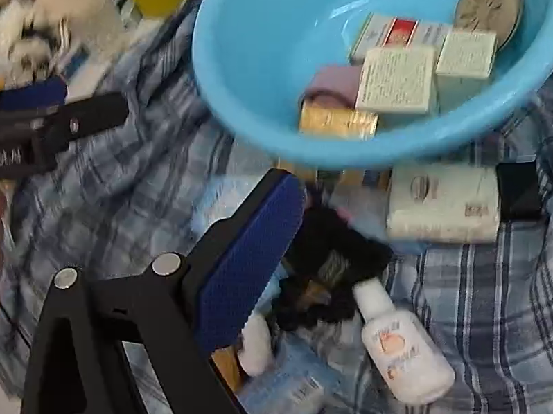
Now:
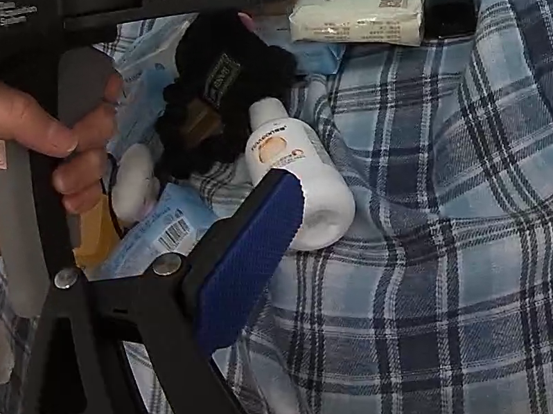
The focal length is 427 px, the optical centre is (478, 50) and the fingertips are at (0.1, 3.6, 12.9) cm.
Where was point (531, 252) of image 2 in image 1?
out of view
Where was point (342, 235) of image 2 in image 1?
[444, 394]
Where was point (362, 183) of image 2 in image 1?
[455, 356]
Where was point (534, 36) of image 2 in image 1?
out of view
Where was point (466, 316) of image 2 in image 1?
out of view
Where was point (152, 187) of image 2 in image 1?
[268, 341]
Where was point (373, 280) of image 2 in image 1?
out of view
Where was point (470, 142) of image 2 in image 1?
[536, 329]
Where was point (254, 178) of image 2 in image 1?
[376, 361]
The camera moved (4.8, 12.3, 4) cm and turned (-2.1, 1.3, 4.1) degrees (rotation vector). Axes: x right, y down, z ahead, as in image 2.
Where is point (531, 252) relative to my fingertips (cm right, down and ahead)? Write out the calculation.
Match in image 1: out of view, so can't triangulate
Depth ≈ 15.5 cm
Right of the camera ≈ 2.1 cm
Down from the camera ≈ 8.0 cm
From the fingertips = (right, down, depth) - fingertips = (2.1, 8.0, 15.5) - (0.1, 3.6, 12.9) = (2.0, 4.4, 2.6) cm
Between the fingers? no
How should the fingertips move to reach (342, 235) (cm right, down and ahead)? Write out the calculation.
Match in image 1: (444, 394)
Lens distortion: too large to triangulate
Depth ≈ 16.4 cm
Right of the camera ≈ -5.8 cm
Down from the camera ≈ 7.9 cm
From the fingertips = (right, down, depth) - fingertips = (-5.8, 7.9, 16.4) - (0.1, 3.6, 12.9) = (-5.9, 4.3, 3.5) cm
Between the fingers? no
